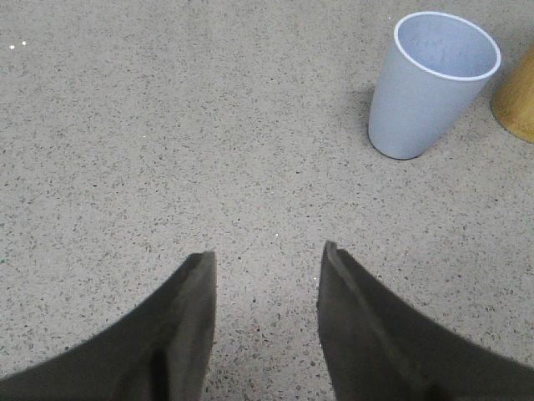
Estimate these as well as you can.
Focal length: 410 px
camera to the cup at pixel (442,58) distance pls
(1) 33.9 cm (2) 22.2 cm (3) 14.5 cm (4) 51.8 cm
(1) 33.9 cm
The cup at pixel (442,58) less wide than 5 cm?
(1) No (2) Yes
(1) No
